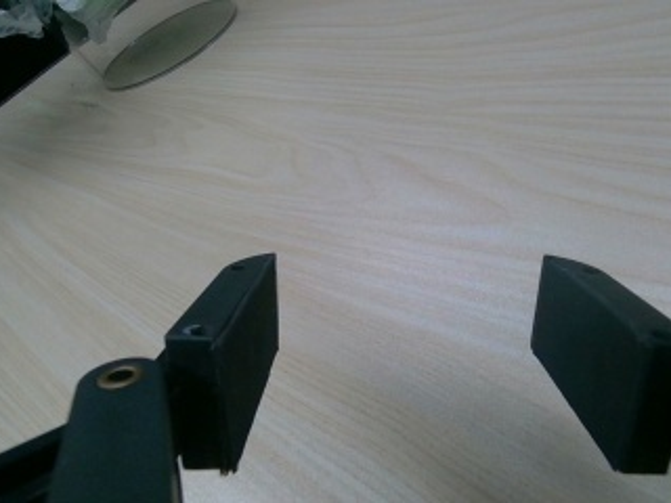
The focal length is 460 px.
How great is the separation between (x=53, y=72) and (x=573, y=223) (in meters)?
0.594

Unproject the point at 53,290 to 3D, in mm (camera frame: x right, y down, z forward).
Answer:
(-145, 20, 242)

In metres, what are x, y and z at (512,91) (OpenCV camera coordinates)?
(0.078, -0.071, 0.196)

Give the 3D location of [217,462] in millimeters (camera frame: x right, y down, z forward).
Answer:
(-19, 33, 73)

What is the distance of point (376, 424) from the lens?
130 millimetres

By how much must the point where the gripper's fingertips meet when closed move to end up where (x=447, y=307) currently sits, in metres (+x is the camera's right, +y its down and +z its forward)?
(0.020, 0.011, 0.032)

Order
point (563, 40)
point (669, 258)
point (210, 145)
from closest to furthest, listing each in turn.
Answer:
point (669, 258) → point (563, 40) → point (210, 145)

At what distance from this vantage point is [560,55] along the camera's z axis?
0.198 meters

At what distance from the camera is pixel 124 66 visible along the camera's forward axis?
434 mm

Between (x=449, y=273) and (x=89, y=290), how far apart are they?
0.177 meters

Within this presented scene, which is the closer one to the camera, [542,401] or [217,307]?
[217,307]

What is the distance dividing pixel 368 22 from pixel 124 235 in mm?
200

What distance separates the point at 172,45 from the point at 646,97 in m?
0.391

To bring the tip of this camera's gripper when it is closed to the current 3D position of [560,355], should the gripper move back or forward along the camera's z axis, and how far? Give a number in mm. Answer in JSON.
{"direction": "back", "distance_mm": 28}

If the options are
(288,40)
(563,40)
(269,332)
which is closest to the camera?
(269,332)

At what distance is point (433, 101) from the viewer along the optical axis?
21.4 cm

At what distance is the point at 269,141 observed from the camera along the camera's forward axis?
25.0 centimetres

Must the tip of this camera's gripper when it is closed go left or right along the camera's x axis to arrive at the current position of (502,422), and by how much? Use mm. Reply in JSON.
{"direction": "right", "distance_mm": 28}

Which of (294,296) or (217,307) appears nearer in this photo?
(217,307)

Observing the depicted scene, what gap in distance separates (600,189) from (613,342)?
0.325ft

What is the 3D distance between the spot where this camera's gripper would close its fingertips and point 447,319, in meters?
0.038

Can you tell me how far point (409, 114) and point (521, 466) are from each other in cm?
15.9

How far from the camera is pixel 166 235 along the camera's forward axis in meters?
0.232

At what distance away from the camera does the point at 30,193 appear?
0.335 meters

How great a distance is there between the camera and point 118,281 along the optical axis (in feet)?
0.734

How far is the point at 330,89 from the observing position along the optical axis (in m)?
0.259

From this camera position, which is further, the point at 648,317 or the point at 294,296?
the point at 294,296
